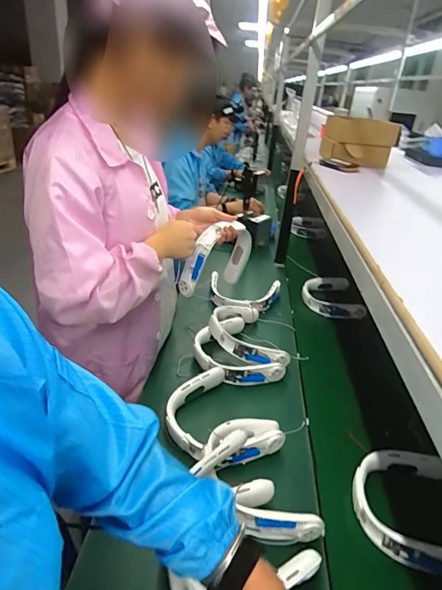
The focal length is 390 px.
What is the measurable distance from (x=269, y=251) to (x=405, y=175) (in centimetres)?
65.0

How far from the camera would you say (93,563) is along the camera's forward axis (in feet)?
1.92

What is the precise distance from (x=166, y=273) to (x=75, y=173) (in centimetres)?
34.6

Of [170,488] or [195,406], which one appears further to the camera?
[195,406]

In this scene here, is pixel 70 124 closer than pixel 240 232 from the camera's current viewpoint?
Yes

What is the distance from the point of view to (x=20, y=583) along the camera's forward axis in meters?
0.25

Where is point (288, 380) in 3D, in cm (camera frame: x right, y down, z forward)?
(17.9, 22.5, 102.2)

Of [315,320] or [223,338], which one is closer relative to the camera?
[223,338]

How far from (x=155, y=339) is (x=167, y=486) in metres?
0.56

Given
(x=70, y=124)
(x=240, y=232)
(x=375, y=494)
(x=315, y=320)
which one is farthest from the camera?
(x=315, y=320)

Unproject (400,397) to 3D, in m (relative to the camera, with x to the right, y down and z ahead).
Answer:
(0.446, 0.255, 0.960)

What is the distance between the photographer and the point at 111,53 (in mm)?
705

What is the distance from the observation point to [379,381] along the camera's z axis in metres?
1.03

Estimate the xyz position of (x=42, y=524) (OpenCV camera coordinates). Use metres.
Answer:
(-0.127, 0.162, 0.278)

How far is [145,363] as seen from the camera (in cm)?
94.5

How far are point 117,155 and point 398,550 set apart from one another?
852mm

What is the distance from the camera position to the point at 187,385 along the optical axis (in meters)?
0.90

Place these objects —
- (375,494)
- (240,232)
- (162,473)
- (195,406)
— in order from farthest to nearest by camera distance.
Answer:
(240,232), (195,406), (375,494), (162,473)

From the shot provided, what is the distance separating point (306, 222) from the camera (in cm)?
212.5

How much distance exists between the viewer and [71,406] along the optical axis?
0.33 m

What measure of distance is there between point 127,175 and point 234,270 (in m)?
0.44

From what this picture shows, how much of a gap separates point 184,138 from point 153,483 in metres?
0.70

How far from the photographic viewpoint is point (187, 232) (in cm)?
84.7
